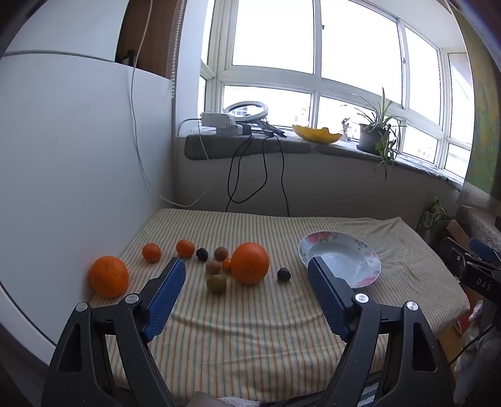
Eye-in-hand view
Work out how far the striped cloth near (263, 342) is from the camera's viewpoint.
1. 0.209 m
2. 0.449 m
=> 1.
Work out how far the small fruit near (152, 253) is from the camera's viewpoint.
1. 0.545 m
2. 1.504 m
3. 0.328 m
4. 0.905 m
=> 3.
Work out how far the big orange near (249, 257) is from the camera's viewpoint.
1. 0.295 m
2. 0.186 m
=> 1.
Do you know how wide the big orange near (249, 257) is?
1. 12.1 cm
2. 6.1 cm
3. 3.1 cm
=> 2.
